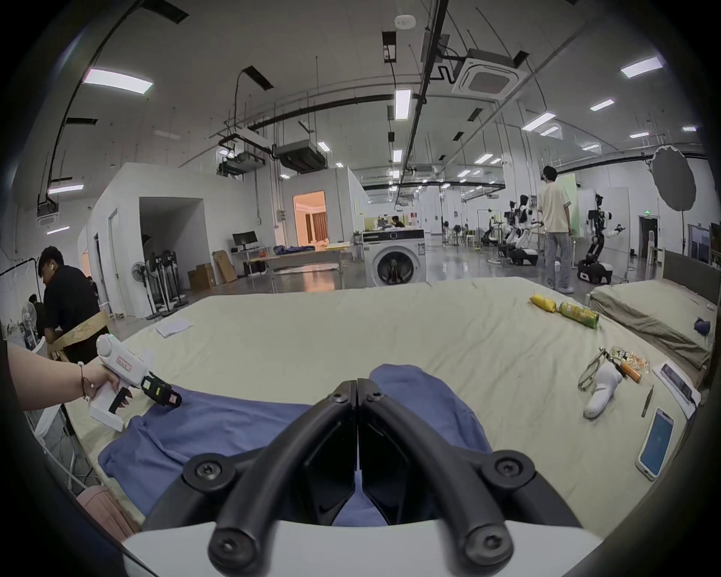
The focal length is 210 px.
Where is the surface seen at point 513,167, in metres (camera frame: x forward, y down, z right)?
(4.878, -3.821, 4.817)

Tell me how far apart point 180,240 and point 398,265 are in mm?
6073

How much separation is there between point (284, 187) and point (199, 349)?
7.33 meters

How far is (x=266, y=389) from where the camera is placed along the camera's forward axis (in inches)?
15.56

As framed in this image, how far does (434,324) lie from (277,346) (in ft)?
1.53

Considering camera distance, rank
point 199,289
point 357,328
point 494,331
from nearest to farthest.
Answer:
point 494,331 → point 357,328 → point 199,289

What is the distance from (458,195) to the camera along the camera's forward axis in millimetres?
7100

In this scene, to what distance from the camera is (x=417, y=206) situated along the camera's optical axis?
7453mm

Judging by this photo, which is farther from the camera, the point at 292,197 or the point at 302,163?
the point at 292,197

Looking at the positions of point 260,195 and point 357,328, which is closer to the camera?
point 357,328

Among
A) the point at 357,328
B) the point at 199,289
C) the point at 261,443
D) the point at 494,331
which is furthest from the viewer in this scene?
the point at 199,289

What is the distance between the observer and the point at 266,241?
20.801 ft

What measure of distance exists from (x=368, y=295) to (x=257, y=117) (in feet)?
24.68

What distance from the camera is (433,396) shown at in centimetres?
32.4

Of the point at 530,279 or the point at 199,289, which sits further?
the point at 199,289

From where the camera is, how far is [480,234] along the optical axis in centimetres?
700.4

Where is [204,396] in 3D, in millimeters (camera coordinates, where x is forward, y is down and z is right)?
(344, 235, -341)

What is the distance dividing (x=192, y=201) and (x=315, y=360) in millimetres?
6033

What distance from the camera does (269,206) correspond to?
6076mm

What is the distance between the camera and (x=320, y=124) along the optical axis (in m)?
6.35

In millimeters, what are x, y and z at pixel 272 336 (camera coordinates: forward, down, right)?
(633, 151, -282)

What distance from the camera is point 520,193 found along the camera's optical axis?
16.476 ft

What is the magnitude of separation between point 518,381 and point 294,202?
7544 millimetres
